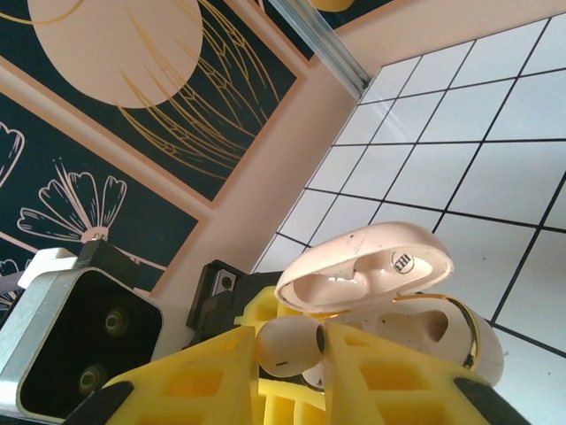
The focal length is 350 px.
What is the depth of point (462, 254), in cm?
35.8
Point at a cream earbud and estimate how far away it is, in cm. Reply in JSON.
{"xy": [285, 348], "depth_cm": 8.3}
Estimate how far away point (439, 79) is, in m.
0.545
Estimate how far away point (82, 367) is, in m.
0.103
